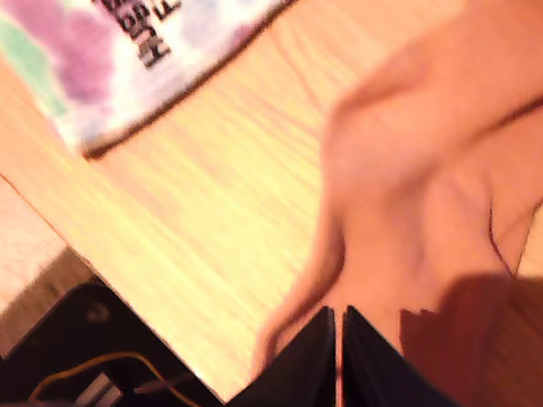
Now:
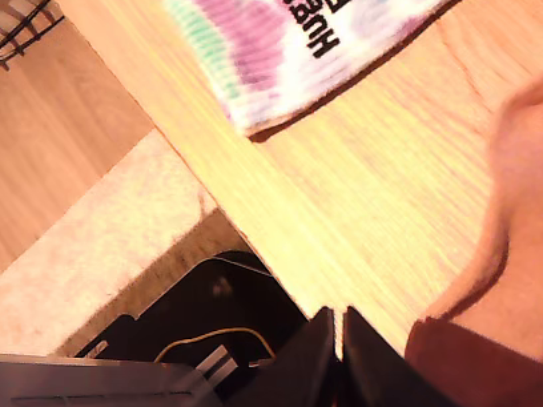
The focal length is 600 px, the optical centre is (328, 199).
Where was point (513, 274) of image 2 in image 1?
[351, 272]
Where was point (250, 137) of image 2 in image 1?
[85, 155]
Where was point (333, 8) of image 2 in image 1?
[161, 17]
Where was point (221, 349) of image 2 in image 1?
[102, 378]
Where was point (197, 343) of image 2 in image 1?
[75, 376]
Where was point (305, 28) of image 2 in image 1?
[134, 39]
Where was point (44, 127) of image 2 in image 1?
out of view
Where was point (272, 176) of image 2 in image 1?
[111, 194]
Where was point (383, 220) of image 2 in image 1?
[231, 229]
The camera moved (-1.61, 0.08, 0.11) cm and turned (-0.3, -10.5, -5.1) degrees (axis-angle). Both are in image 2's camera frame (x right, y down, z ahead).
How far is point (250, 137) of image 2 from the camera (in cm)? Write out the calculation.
Same point in image 1: (85, 155)
Lens distortion: small
Without the rotation = (85, 155) rotated by (0.3, 10.5, 5.1) degrees = (210, 139)
Shift in x = 210 - 250 = -40 px
Pixels from centre = 210 - 328 = -118 px
Depth = (focal length * move right - pixels from centre * move ahead) / shift = (600 * (-1.61) - (-118) * 0.11) / (-40) = (-966 - (-12.98)) / (-40) = -953.02 / (-40) = 23.8 cm
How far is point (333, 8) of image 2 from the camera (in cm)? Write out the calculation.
Same point in image 1: (161, 17)
Lens distortion: small
Without the rotation = (161, 17) rotated by (0.3, 10.5, 5.1) degrees = (291, 10)
Shift in x = 291 - 333 = -42 px
Pixels from centre = 291 - 328 = -37 px
Depth = (focal length * move right - pixels from centre * move ahead) / shift = (600 * (-1.61) - (-37) * 0.11) / (-42) = (-966 - (-4.07)) / (-42) = -961.93 / (-42) = 22.9 cm
